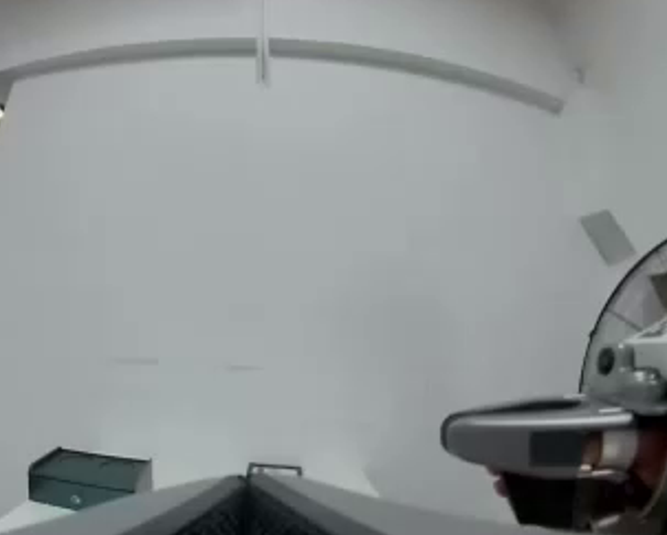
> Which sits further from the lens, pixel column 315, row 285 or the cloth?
I can't find the cloth in this picture.
> Along the viewing direction, how far away is pixel column 58, row 291 in mm?
774 mm
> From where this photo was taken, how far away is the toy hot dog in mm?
I can't spot any toy hot dog.
> Where in the image can you see the box?
column 91, row 478
